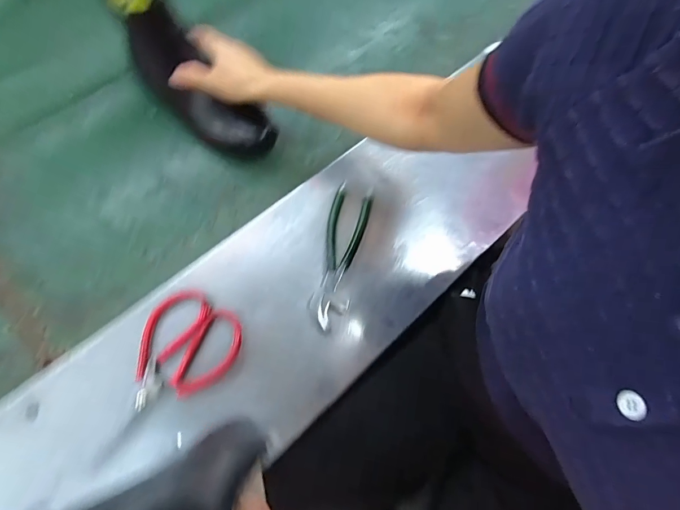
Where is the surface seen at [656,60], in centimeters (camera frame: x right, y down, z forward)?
(13.6, -8.3, 16.1)

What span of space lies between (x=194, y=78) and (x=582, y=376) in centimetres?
50.3

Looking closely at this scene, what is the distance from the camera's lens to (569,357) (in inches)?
8.45

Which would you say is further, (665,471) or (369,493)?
(369,493)

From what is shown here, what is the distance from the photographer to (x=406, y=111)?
41.0cm

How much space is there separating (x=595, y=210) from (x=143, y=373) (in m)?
0.429

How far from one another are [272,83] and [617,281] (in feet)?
1.312

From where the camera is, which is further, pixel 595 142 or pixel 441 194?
pixel 441 194

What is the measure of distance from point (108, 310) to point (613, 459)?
50.5cm

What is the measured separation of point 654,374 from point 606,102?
0.441ft

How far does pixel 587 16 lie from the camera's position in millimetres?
189

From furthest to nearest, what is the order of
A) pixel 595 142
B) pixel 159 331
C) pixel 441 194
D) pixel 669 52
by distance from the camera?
pixel 441 194 → pixel 159 331 → pixel 595 142 → pixel 669 52

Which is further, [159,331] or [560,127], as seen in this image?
[159,331]

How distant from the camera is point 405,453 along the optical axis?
45.7 centimetres

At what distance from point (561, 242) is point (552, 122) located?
6.6cm

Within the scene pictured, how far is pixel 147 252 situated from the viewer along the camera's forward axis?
0.481m

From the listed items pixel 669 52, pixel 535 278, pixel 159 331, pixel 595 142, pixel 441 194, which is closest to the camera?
pixel 669 52

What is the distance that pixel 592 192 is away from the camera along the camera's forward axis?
0.630ft

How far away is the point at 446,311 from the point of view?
45.4 cm

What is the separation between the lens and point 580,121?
0.190 meters

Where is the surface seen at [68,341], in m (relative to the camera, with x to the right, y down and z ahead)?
(-0.318, 0.101, 0.438)

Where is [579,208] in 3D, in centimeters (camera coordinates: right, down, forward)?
(12.7, -2.5, 19.9)

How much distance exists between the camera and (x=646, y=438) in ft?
0.624
